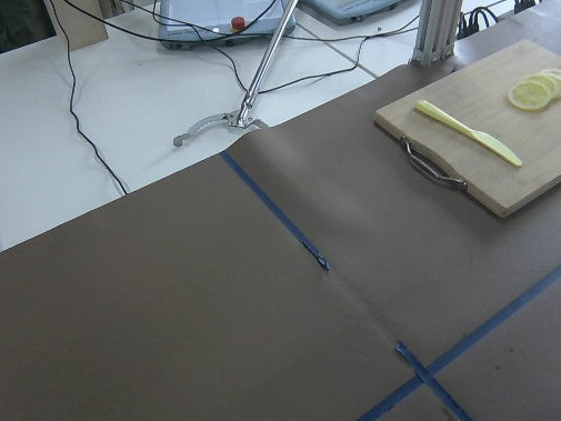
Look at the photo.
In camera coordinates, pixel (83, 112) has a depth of 39 inches.
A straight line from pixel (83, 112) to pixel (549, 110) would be 32 inches long.
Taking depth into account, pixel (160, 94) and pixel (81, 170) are 10 inches apart.
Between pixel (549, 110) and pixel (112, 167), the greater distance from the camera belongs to pixel (112, 167).
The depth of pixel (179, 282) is 23 inches.
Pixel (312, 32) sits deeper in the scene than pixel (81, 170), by 11 inches.
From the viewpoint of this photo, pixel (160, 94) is 41 inches away.
